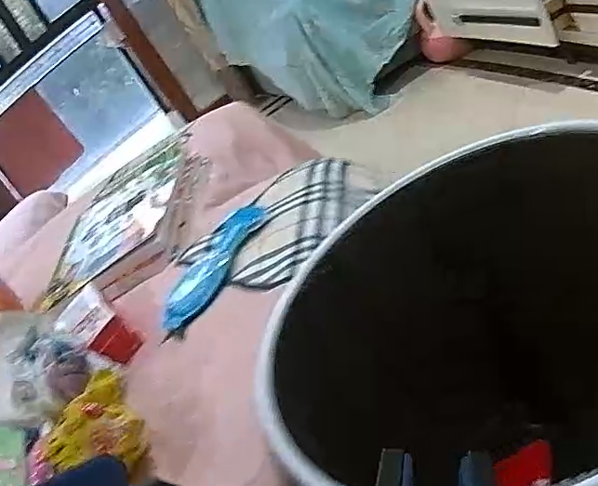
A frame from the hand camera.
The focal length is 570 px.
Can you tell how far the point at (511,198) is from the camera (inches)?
around 10.8 in
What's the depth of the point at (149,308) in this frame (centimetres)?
around 40.9 cm
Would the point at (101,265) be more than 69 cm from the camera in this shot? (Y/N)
N
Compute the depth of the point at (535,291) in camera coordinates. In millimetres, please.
around 291 mm
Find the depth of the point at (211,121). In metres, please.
around 0.697 m
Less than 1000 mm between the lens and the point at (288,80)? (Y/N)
N
